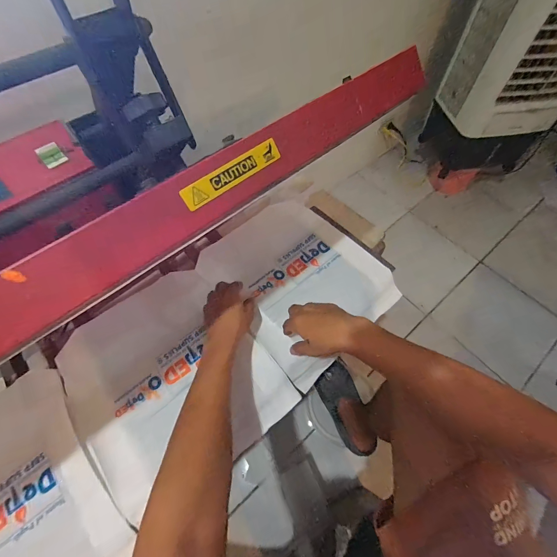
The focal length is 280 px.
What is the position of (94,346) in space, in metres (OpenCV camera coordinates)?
(-0.373, 0.139, 0.584)

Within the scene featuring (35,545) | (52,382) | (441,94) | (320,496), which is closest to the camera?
(35,545)

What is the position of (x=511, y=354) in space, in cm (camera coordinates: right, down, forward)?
(109.7, 35.9, 131.2)

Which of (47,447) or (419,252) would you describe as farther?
(419,252)

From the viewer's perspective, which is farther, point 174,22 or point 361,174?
point 361,174

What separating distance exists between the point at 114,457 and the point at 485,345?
1574mm

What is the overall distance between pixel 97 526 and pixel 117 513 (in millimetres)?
33

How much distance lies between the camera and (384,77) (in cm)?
33.4

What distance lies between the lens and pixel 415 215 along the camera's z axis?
1.50 meters

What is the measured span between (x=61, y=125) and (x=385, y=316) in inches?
48.10

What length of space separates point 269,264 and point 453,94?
42.55 inches

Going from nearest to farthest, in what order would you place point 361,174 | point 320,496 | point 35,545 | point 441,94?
point 35,545 → point 320,496 → point 441,94 → point 361,174

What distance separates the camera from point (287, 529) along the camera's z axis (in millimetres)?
846

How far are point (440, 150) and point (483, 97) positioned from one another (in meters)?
0.28

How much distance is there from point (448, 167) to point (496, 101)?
308 millimetres

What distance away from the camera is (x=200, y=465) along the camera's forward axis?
12.17 inches

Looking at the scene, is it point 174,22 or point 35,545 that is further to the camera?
point 174,22

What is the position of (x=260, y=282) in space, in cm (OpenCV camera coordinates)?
(-3.8, 1.0, 62.9)

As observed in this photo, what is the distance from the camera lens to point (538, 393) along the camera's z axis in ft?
3.82

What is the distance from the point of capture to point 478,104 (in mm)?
1041

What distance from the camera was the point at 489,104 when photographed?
101.4 centimetres

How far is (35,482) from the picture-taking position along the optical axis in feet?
1.54

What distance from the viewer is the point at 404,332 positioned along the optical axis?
122.6 cm
